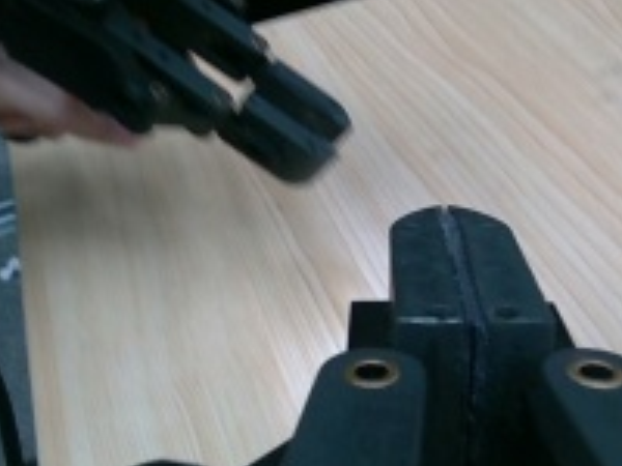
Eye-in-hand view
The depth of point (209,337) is 27.4 cm.
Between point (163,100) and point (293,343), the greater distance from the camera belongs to point (293,343).
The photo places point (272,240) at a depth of 30.6 cm.
